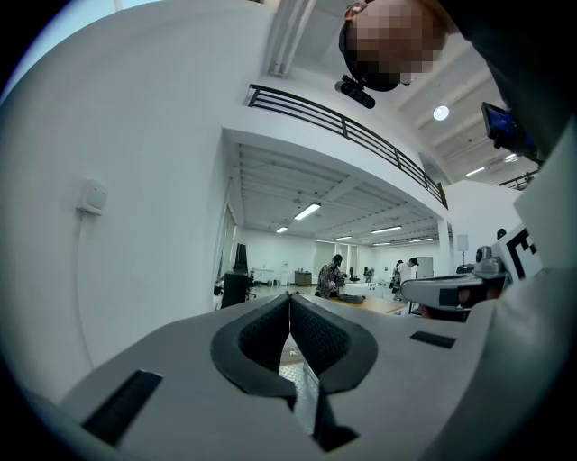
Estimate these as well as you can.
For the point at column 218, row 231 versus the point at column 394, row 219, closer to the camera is the point at column 218, row 231.
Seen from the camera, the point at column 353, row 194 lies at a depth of 2.74 m.
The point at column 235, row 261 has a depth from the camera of 5.23 m.
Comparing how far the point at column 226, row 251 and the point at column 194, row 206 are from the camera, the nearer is the point at column 194, row 206.
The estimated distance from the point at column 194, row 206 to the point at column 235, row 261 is 4.64 m.
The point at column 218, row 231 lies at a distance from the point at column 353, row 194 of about 2.76 m.
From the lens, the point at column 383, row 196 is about 2.59 m away.
